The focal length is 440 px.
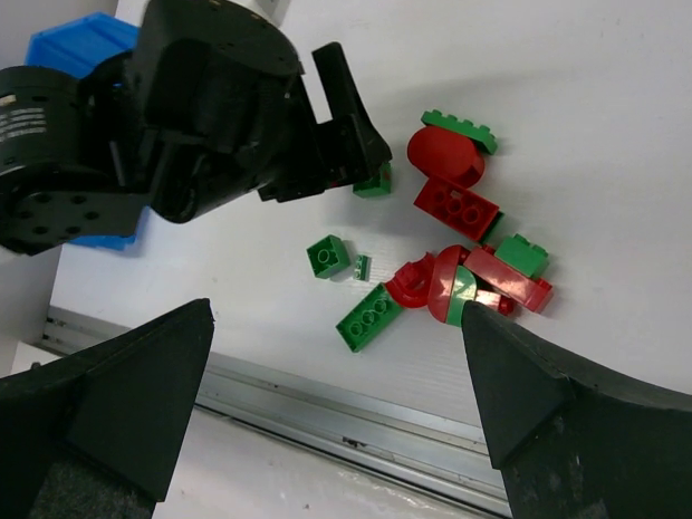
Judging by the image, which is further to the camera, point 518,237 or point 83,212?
point 518,237

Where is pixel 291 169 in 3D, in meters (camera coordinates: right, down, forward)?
(-0.040, -0.066, 0.321)

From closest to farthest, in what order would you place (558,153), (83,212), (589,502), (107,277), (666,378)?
(589,502)
(83,212)
(666,378)
(558,153)
(107,277)

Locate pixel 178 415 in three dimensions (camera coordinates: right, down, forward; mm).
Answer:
(-47, 43, 122)

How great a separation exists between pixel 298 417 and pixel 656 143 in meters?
0.393

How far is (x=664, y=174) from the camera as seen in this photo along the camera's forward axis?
0.304 m

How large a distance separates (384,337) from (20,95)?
30.9 cm

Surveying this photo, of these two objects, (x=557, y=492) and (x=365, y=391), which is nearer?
(x=557, y=492)

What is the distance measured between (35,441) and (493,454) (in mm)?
103

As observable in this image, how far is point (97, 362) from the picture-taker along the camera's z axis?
0.298ft

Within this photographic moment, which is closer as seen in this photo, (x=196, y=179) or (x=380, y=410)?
(x=196, y=179)

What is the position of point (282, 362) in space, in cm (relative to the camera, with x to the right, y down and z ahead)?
(-6.6, 10.7, 45.9)

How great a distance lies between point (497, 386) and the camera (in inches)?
4.47

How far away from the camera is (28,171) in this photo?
184 mm

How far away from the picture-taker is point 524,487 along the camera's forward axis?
0.316ft

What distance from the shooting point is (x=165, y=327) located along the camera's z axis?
0.114 meters

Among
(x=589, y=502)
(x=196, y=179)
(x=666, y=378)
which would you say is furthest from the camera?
(x=666, y=378)

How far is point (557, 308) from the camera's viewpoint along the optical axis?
32.8 centimetres

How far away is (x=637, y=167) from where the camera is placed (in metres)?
0.314

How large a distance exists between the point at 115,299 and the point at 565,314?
591mm

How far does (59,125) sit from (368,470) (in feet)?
1.168

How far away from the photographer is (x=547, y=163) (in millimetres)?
348

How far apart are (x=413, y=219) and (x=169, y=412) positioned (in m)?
0.317
